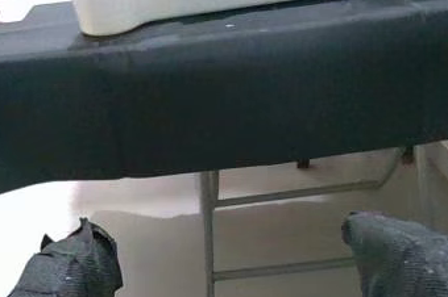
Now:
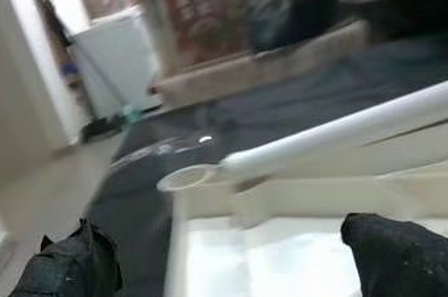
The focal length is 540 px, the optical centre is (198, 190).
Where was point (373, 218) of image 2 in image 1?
on the gripper
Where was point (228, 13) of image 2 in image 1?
out of view
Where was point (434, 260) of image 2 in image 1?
on the gripper
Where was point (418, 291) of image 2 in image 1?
on the gripper
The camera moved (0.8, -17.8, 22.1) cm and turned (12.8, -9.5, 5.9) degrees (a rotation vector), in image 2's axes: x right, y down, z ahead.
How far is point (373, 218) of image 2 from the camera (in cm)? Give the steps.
Match in image 1: it moves with the camera, so can't triangulate
Estimated depth: about 10.5 cm
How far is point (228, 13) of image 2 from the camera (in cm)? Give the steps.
Match in image 1: out of view, so can't triangulate
Estimated depth: about 123.4 cm
